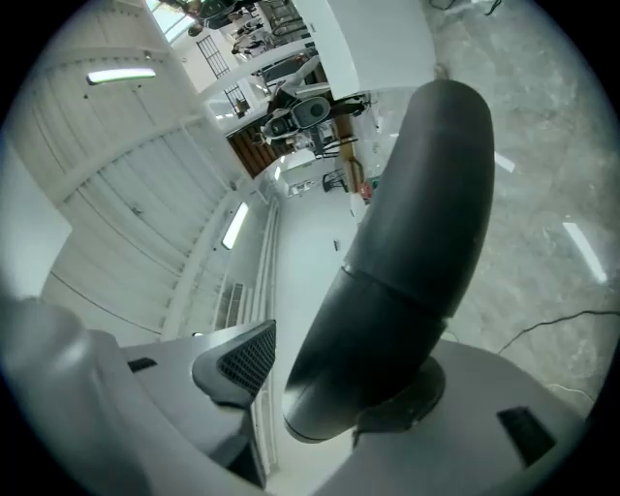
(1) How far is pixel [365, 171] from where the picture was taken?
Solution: Around 2.795 meters.
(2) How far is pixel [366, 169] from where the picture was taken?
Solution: Around 2.648 meters.
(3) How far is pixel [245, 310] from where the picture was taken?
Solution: Around 2.192 meters.
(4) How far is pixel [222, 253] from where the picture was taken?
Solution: Around 2.319 meters.
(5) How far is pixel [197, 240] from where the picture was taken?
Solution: Around 1.871 meters.
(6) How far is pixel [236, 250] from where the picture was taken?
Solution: Around 2.700 meters.
